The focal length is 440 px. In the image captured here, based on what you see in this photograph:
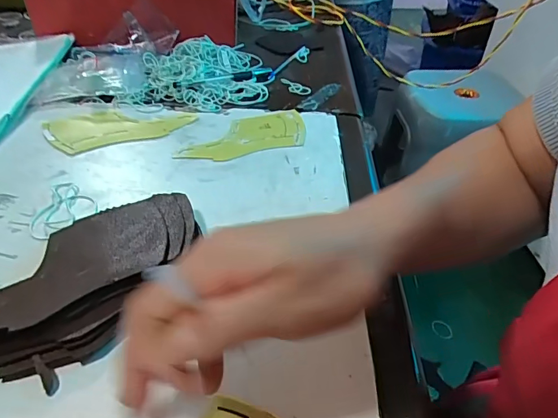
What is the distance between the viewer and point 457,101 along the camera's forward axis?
48.80 inches

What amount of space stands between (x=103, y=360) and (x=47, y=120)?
1.065 feet

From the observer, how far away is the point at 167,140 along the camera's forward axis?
18.22 inches

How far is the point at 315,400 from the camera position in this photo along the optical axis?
259 mm

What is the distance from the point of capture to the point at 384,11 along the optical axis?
175.5 cm

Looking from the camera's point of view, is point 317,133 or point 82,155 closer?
point 82,155

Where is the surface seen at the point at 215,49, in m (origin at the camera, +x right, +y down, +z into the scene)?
(-0.089, -0.224, 0.617)

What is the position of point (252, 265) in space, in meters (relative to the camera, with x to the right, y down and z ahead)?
(-0.011, 0.023, 0.179)

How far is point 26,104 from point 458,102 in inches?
43.28

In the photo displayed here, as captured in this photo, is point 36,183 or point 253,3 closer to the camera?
point 36,183

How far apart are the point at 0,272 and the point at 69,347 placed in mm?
102

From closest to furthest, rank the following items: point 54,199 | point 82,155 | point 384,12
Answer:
point 54,199, point 82,155, point 384,12

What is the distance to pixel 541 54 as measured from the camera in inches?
50.67

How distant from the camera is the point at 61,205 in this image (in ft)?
1.259

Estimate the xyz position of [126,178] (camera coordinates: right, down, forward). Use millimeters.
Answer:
(-142, -28, 411)

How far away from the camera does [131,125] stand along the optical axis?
1.581 ft

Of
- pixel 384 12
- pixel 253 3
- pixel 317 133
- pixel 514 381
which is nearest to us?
pixel 514 381

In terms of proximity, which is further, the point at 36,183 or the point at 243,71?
the point at 243,71

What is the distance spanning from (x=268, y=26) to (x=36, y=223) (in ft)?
1.813

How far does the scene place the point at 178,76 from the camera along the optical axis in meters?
0.562

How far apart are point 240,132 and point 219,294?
0.324 meters

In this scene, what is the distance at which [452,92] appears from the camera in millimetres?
1233

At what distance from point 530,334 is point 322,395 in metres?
0.119
